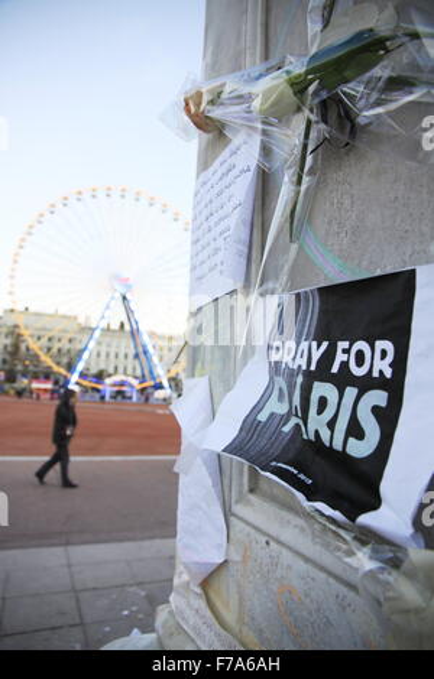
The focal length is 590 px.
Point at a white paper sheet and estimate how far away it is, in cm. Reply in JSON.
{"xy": [198, 486], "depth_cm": 87.1}
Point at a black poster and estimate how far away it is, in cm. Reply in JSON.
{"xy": [334, 392], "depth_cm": 61.9}
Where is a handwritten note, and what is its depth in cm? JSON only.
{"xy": [223, 223], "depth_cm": 86.7}
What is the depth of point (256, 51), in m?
0.848
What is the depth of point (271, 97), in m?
0.719
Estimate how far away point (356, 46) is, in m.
0.616
